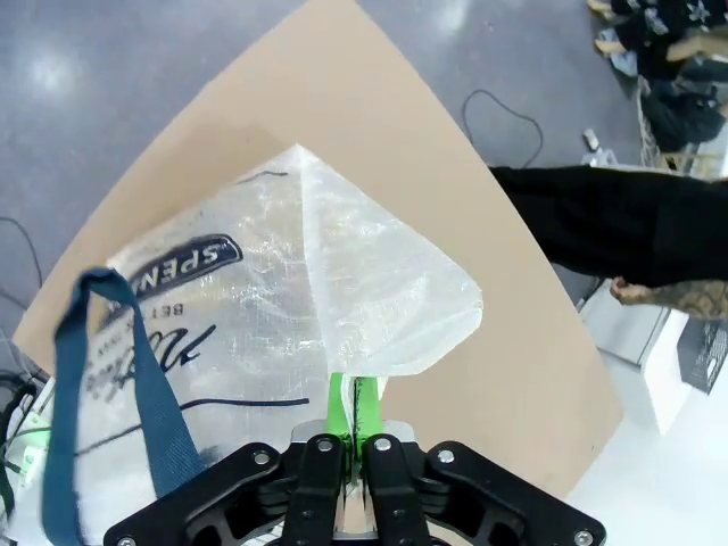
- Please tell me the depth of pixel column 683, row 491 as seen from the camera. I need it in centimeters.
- 117.3 cm
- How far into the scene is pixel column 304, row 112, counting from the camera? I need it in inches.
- 18.0 in
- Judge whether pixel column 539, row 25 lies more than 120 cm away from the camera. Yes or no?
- yes
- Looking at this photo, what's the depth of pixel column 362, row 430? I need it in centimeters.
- 11.8 cm
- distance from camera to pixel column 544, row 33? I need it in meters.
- 1.784 m
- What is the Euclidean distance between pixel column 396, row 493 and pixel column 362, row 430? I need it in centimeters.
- 3.4 cm
